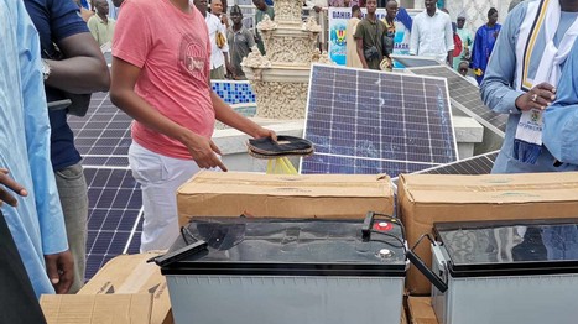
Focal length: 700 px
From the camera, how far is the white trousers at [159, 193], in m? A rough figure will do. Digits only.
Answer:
2.5
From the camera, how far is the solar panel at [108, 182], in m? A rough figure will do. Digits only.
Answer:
3.4
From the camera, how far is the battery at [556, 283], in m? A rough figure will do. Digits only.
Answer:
1.5
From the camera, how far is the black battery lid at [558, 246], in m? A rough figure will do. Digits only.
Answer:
1.6
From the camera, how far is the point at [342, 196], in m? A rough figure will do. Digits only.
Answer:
1.7
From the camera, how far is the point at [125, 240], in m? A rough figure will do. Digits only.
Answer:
3.0
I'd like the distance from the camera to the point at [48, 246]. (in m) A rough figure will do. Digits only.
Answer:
1.8
